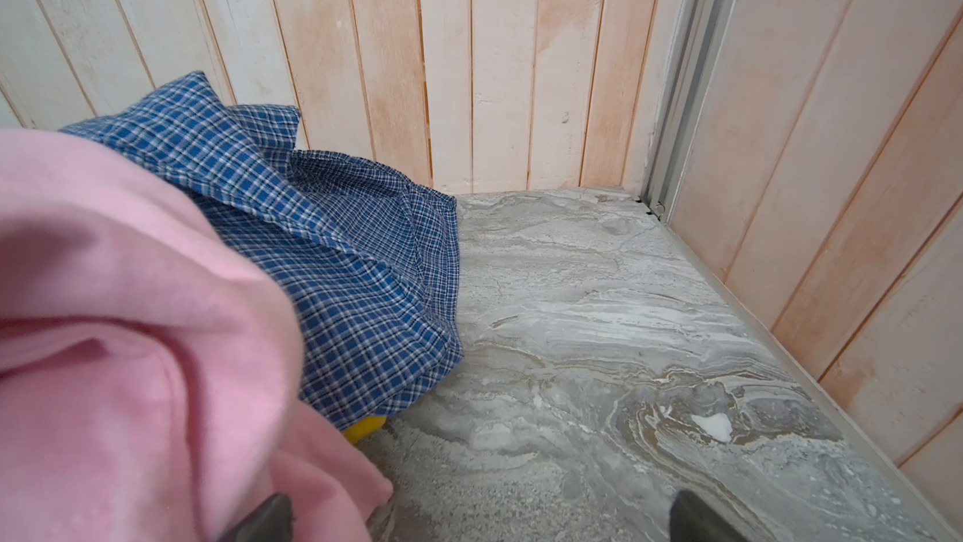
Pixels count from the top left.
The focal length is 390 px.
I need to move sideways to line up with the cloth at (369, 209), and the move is 8.9 cm to the left.
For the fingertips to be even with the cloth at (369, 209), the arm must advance 26.2 cm.
